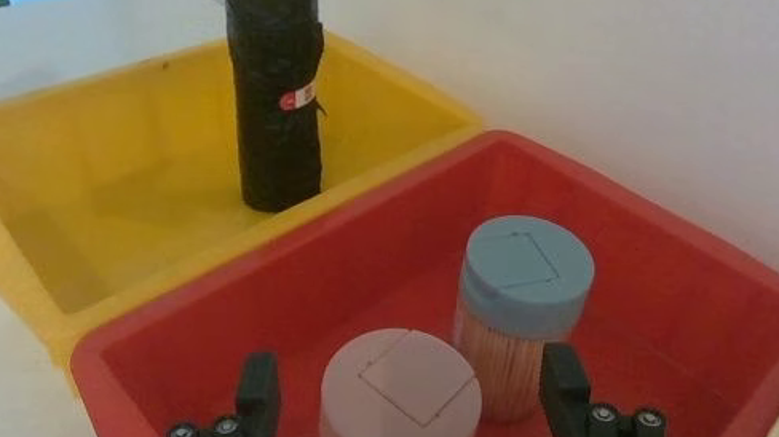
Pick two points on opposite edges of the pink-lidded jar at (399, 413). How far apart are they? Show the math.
Actual span ≈ 4.8 cm
Opposite edges: (320, 413), (479, 413)
Apparent span = 479 − 320 = 159 px
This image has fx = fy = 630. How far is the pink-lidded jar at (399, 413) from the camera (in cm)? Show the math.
Depth = focal length × actual span ÷ apparent span = 630 × 4.8 ÷ 159 = 19.0 cm
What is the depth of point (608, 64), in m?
0.342
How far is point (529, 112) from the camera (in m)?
0.395
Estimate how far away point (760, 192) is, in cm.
30.9
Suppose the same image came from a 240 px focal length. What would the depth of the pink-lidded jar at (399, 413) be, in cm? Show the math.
Depth = focal length × actual span ÷ apparent span = 240 × 4.8 ÷ 159 = 7.2 cm
